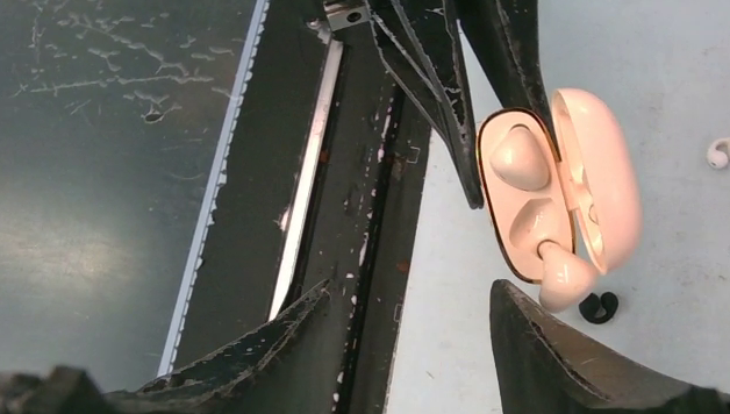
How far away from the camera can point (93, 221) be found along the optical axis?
399 mm

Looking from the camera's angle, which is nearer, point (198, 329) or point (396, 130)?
point (198, 329)

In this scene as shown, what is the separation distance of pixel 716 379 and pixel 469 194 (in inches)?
10.56

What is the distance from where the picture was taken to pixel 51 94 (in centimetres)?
43.7

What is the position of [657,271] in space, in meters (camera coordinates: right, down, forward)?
(0.206, 0.045, 0.331)

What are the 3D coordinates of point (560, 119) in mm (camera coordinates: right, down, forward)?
(56, -25, 140)

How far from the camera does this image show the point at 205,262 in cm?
37.6

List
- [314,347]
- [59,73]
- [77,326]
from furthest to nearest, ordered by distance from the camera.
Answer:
[59,73] → [77,326] → [314,347]

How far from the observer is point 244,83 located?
0.415m

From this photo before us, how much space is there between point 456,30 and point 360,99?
252 millimetres

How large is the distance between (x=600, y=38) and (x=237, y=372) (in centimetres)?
40.4

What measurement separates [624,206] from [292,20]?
1.184ft

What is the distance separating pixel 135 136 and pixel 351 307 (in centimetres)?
22.0

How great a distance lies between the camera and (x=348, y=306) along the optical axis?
35.4 centimetres

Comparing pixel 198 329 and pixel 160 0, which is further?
pixel 160 0

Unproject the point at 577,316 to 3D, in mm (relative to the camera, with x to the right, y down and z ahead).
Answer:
(147, 76, 331)

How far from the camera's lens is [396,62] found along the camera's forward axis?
0.196 m

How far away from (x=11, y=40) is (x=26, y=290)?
219 millimetres

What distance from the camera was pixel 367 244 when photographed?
1.201 feet

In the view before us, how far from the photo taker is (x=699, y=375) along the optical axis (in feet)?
1.012

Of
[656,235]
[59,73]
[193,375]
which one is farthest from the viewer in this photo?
[59,73]

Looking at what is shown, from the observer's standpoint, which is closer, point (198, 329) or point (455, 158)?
point (455, 158)

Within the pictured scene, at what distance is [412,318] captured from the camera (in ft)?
1.140
